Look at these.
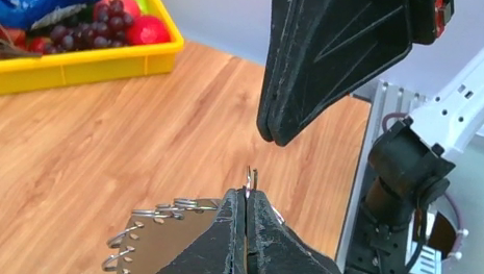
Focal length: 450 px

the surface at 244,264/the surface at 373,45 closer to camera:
The surface at 244,264
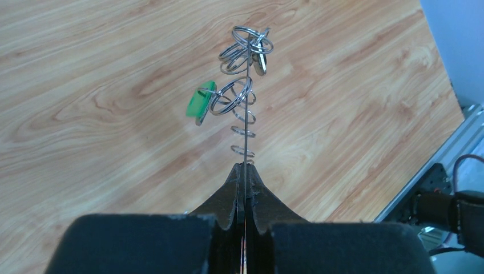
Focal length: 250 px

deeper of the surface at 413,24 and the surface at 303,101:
The surface at 413,24
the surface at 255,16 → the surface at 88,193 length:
30.1 centimeters
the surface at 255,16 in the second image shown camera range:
34.0 centimeters
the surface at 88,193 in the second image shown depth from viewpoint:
25.8 centimeters
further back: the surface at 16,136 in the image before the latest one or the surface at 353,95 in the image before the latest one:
The surface at 353,95 in the image before the latest one
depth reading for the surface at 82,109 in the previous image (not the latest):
66.0 centimeters
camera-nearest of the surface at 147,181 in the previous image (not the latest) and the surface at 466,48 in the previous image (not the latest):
The surface at 147,181 in the previous image (not the latest)
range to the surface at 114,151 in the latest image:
26.8 centimeters
